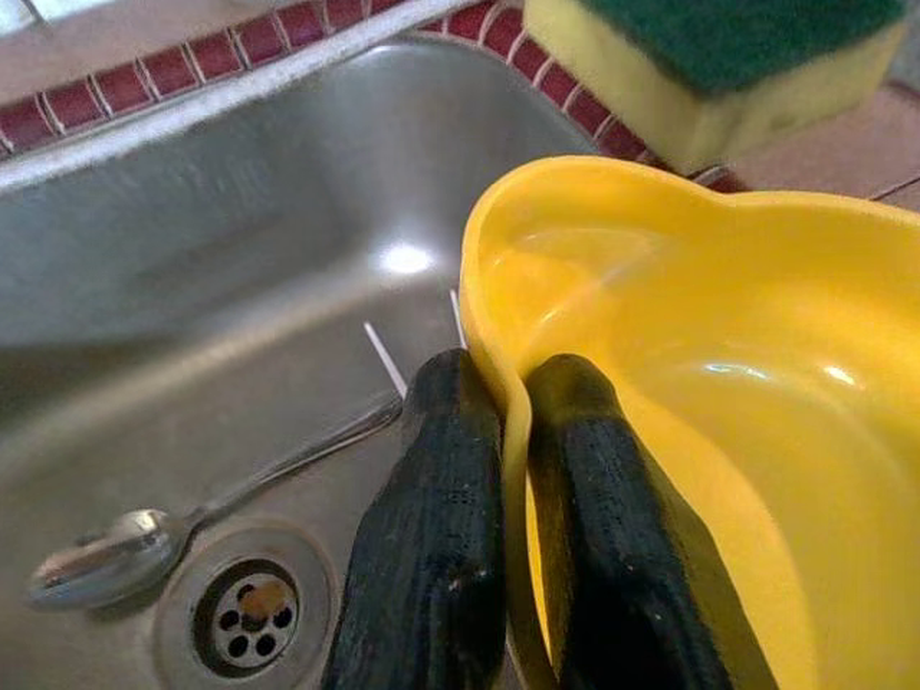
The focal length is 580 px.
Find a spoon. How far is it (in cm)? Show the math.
Location: (130, 538)
Edges: (29, 604), (383, 427)
Span in pixels = √((383 - 29)² + (604 - 427)²) = 396 px
Real span ≈ 19.0 cm
Depth = focal length · real span / span in pixels = 580 · 19.0 / 396 = 27.8 cm
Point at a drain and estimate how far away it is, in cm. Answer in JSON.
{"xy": [249, 611], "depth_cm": 27.1}
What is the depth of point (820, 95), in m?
0.161
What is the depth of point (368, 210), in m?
0.300
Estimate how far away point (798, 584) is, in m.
0.118
